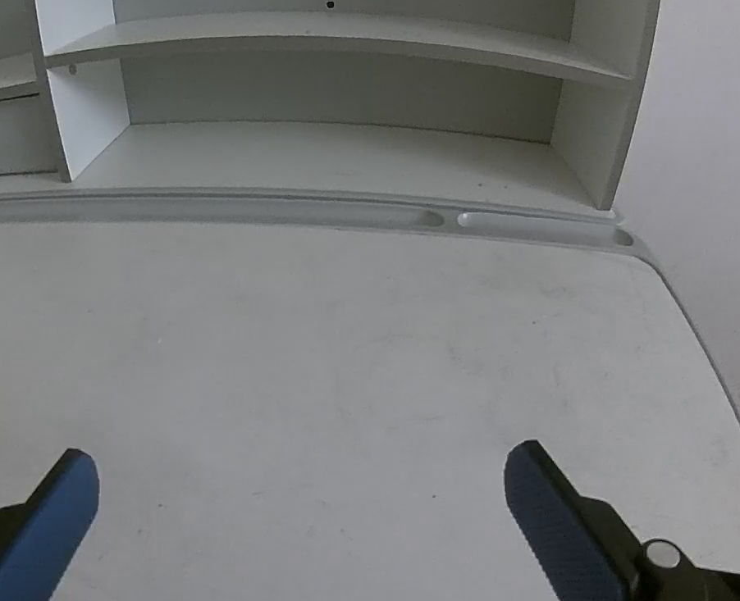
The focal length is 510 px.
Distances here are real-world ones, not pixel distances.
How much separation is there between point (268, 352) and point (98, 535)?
12.6 cm

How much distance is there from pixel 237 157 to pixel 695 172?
0.615 meters

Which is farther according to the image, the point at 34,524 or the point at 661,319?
the point at 661,319

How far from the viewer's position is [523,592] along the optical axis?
0.167 meters

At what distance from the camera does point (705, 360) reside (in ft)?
0.915

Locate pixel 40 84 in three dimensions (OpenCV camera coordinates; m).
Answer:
(-0.268, -0.186, 0.327)

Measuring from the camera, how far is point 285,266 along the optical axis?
0.314m

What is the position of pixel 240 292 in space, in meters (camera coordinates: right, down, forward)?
(-0.076, -0.005, 0.292)

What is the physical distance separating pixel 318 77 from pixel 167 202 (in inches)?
8.55

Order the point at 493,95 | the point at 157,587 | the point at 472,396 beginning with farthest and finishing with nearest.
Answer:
the point at 493,95
the point at 472,396
the point at 157,587

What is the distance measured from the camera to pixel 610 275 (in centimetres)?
34.0

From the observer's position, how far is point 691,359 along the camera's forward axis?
0.912 feet

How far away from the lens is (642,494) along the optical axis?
203mm

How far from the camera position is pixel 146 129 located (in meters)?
0.486

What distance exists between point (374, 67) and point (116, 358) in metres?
0.383

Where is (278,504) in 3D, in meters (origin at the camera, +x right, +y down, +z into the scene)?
(-0.036, 0.083, 0.190)

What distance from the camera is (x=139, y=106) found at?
48.7 centimetres

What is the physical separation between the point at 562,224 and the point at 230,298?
268 mm

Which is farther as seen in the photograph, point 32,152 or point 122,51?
point 32,152

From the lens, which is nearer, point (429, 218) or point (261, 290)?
point (261, 290)

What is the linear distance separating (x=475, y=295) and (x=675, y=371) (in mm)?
139

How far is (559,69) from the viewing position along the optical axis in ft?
1.117

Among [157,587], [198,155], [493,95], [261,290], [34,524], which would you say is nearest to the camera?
[34,524]
